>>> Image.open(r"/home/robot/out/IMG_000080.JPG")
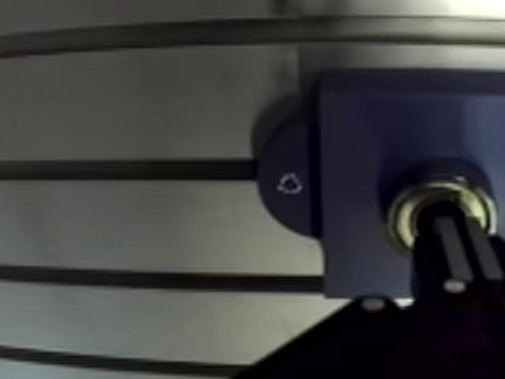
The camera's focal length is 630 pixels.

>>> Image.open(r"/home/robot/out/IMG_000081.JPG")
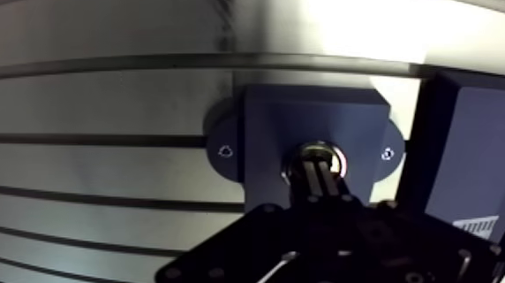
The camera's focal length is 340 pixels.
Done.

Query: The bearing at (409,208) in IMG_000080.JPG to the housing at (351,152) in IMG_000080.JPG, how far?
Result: Close to 2.4 centimeters.
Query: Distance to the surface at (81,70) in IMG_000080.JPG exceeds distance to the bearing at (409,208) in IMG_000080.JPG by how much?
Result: Roughly 2.9 centimeters.
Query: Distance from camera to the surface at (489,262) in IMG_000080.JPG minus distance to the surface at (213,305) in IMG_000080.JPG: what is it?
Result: Looks like -11.2 centimeters.
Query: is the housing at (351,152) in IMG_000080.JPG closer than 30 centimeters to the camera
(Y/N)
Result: Y
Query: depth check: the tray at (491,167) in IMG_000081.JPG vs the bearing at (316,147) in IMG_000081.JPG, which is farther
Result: Looks like the tray.
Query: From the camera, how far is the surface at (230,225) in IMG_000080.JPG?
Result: It's about 23.6 centimeters away.
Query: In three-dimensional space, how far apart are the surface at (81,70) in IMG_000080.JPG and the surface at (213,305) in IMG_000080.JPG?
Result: I'd say 10.8 centimeters.
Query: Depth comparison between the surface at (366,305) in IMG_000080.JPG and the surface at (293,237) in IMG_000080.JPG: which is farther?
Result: That's the surface at (293,237) in IMG_000080.JPG.
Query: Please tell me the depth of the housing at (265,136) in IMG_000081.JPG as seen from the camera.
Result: It's 17.1 centimeters away.
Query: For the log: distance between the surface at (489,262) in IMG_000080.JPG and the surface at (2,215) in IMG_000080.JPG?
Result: About 19.4 centimeters.
